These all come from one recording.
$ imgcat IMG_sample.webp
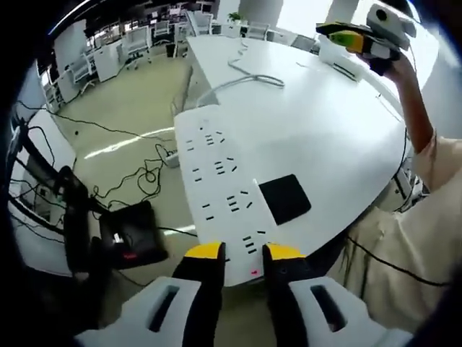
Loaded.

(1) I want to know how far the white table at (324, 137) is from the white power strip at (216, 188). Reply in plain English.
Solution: Approximately 219 mm.
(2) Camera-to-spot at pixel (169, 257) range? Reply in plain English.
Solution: The camera is 718 mm from the spot at pixel (169, 257).
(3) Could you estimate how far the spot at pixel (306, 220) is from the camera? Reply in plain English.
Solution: It's roughly 159 mm from the lens.
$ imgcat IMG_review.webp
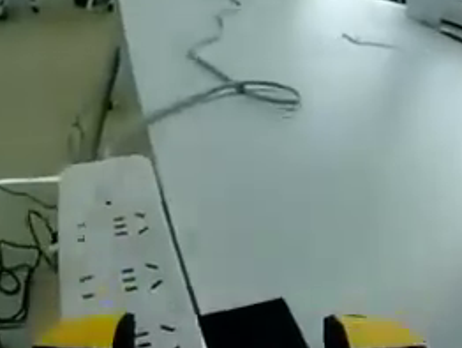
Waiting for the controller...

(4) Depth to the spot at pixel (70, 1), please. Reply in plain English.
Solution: 3178 mm, roughly.
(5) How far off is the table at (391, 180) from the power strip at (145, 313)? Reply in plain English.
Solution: ~263 mm
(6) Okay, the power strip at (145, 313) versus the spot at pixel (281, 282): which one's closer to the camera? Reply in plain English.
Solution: Going with the power strip at (145, 313).
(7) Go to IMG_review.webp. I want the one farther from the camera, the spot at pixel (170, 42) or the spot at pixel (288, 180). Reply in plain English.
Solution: Probably the spot at pixel (170, 42).
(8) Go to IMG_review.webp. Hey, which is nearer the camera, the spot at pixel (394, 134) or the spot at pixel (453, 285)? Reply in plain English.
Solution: The spot at pixel (453, 285) is nearer.
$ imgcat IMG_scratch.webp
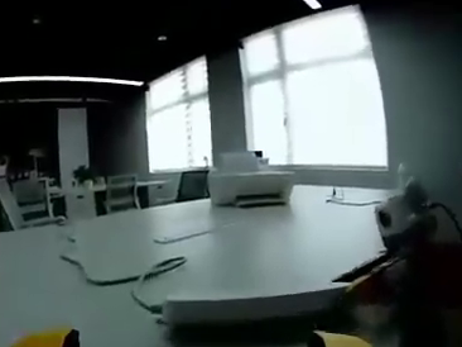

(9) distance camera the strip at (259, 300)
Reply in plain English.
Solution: I'd say 264 mm.
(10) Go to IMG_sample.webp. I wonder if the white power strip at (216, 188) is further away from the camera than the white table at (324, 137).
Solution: No
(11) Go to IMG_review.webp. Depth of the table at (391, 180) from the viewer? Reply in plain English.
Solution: About 340 mm from the camera.
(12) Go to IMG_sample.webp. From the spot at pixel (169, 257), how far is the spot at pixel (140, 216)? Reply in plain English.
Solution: Around 290 mm, point to point.
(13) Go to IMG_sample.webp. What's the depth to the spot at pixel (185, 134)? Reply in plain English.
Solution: Somewhere near 184 mm.
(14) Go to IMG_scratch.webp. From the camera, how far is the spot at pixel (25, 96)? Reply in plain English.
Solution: It's 3982 mm away.
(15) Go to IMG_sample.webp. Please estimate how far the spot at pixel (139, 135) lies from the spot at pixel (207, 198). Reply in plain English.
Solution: Roughly 1343 mm.
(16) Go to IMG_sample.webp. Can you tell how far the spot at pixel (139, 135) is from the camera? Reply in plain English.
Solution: The camera is 1105 mm from the spot at pixel (139, 135).
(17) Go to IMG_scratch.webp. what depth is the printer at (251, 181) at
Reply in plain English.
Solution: Depth: 1316 mm.
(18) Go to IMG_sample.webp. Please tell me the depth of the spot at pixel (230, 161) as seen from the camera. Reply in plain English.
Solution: I'd estimate 168 mm.
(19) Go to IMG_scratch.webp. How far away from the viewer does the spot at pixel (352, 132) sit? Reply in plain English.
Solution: Close to 2660 mm.
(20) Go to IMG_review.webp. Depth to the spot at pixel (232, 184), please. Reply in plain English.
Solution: Estimated at 301 mm.
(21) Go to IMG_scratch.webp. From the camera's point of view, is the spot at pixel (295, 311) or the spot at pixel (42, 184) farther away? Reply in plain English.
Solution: Looks like the spot at pixel (42, 184).
